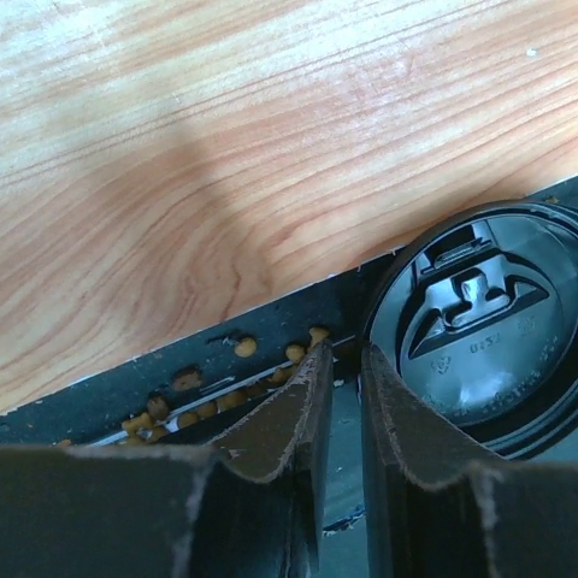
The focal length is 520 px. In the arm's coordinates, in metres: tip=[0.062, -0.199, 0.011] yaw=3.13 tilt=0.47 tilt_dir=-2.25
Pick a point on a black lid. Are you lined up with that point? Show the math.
Black lid: at (500, 325)
Spot straight below the gripper: (324, 311)
Error right in the image ≈ 0.052 m
Error up in the image ≈ -0.001 m
Image right, in the arm's axes = (cos(yaw), sin(yaw)) = (cos(3.13), sin(3.13)) = (-1.000, 0.012)
Image up, in the arm's axes = (-sin(yaw), cos(yaw)) = (-0.012, -1.000)
Move = error right × image right + error up × image up = 0.052 × (-1.000, 0.012) + (-0.001) × (-0.012, -1.000) = (-0.052, 0.002) m
Goal = tip + move = (0.062, -0.199) + (-0.052, 0.002) = (0.010, -0.197) m
Length of the move = √((-0.052)² + 0.002²) = 0.052 m
Lined up (within 0.02 m)? 0.052 ≥ 0.02, so no
